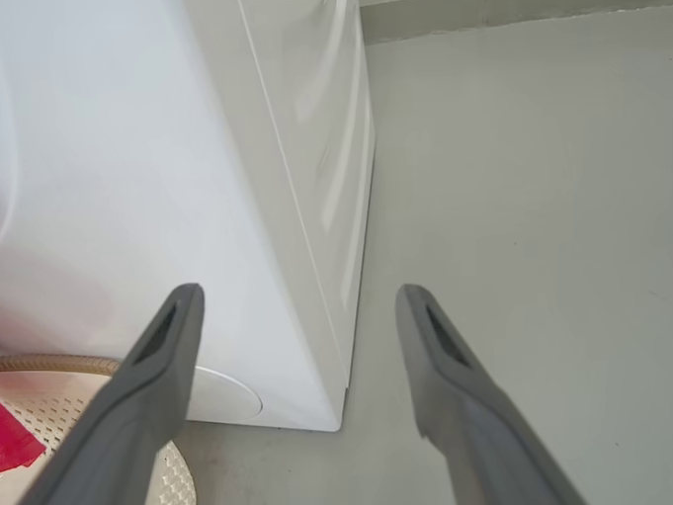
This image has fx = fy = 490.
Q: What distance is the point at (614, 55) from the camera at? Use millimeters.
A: 726
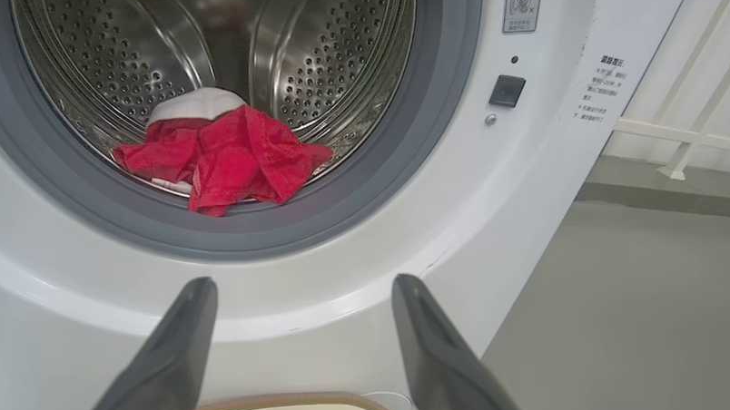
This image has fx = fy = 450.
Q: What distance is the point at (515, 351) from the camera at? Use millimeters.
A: 781
